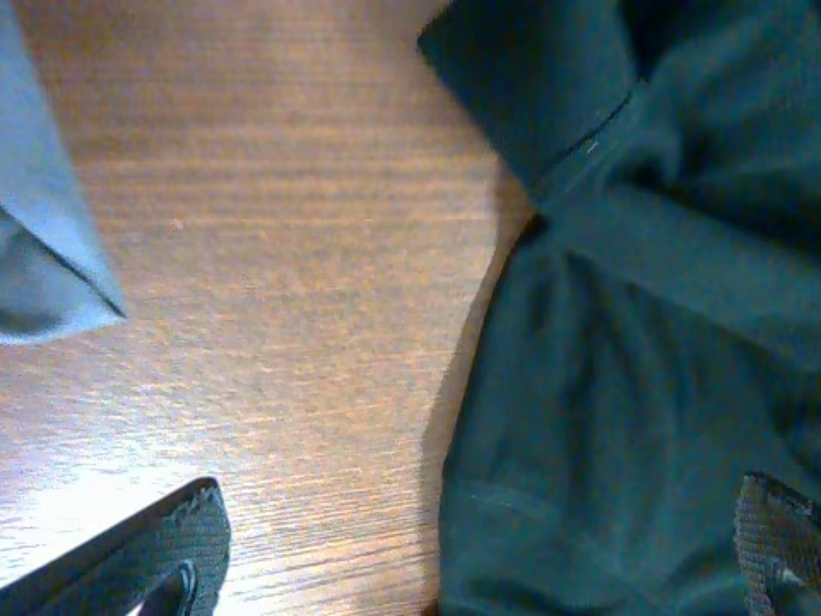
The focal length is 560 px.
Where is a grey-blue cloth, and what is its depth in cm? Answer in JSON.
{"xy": [5, 225], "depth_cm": 13.0}
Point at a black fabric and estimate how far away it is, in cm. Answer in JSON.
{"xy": [724, 308], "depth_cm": 24.0}
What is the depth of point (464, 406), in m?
0.232
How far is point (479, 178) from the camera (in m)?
0.209
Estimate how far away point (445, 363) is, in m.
0.228
